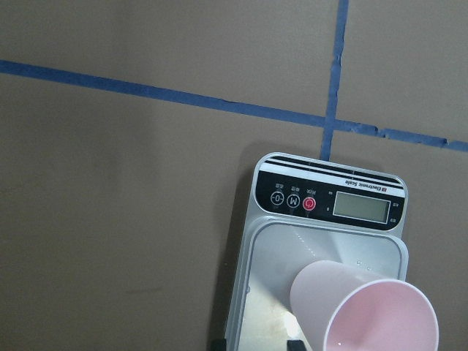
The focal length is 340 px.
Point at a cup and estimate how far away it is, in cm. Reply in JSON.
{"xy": [349, 308], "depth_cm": 27.6}
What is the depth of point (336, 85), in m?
0.32
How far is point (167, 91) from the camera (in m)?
0.29
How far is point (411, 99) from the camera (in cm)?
33.1
